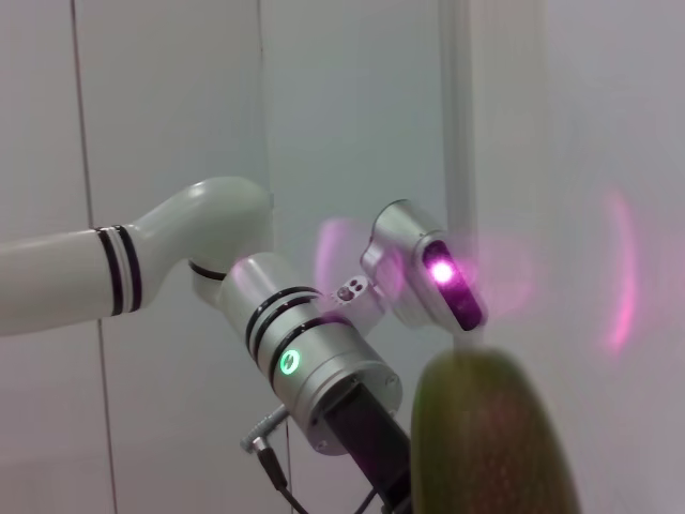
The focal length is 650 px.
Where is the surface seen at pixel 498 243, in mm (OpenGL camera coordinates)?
(234, 24, -1023)

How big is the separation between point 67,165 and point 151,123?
0.623ft

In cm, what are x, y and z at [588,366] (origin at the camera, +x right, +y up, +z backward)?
(28.3, -12.8, -77.5)

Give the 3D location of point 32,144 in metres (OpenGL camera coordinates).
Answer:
(-0.637, 0.231, -1.316)

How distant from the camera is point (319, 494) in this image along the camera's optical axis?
1.400 metres

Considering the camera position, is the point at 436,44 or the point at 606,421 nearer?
the point at 606,421

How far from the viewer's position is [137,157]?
1.325 meters

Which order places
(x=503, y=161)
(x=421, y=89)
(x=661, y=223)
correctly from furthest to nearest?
(x=421, y=89) → (x=503, y=161) → (x=661, y=223)

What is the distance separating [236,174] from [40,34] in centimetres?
46.6

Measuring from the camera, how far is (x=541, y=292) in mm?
886

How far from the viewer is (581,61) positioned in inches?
29.85

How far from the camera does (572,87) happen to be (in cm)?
78.4

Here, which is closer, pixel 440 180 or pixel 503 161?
pixel 503 161

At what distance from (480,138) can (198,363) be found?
739 mm

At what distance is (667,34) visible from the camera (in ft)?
1.995

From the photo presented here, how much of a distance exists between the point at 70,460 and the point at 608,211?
1.203m

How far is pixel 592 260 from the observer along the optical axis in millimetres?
753

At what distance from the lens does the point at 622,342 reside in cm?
70.2

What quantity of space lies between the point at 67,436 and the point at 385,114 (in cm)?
94.0

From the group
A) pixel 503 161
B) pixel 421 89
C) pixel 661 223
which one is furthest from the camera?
pixel 421 89

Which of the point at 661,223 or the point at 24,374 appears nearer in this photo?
the point at 661,223

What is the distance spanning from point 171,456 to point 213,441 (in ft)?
0.312

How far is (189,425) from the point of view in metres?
1.386
